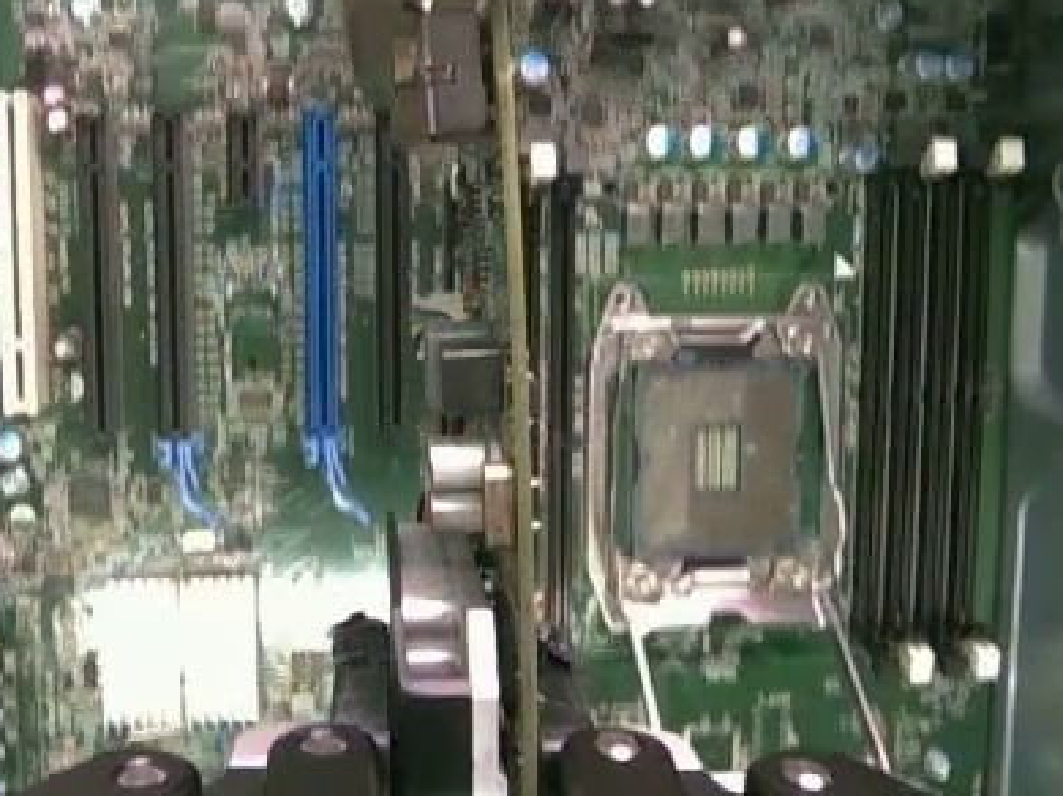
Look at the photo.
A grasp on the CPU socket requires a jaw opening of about 73 millimetres.
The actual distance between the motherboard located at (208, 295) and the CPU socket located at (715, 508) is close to 160 millimetres.
